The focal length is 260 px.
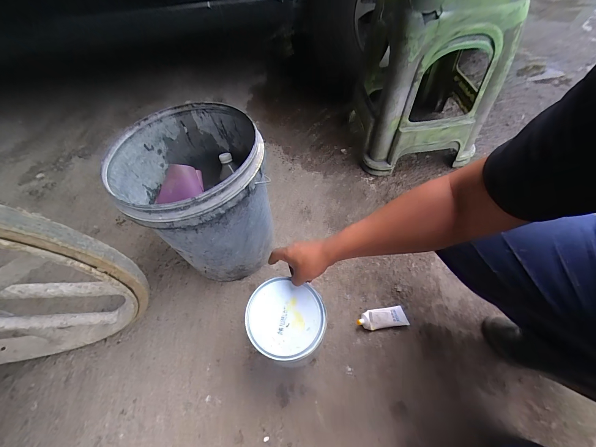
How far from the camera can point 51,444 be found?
56.5cm

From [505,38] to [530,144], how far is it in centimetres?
61.0

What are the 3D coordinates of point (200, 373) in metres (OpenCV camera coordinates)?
(-0.234, 0.360, 0.617)

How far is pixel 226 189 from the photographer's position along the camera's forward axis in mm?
453

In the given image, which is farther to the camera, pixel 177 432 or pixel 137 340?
pixel 137 340

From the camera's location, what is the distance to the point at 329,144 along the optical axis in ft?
3.514

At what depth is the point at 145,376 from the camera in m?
0.623

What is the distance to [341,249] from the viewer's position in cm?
42.3

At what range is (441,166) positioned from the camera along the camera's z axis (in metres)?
0.965

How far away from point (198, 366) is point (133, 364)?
16.7 cm

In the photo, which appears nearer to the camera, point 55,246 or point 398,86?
point 55,246

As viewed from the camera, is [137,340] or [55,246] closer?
[55,246]

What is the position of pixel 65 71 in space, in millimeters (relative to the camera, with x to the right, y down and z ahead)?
(-1117, -728, 1235)

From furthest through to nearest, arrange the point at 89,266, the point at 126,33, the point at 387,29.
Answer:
the point at 126,33
the point at 387,29
the point at 89,266

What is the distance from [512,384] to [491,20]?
0.833 meters

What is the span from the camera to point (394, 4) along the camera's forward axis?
708 mm

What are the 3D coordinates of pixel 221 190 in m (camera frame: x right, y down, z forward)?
(-0.134, -0.058, 0.450)

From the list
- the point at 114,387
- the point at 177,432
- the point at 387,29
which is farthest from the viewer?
the point at 387,29

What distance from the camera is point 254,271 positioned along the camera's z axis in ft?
2.472

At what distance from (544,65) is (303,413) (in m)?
1.974

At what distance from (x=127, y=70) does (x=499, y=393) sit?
1.904 m

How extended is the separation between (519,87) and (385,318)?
4.388ft

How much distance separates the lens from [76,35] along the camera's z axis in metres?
1.121
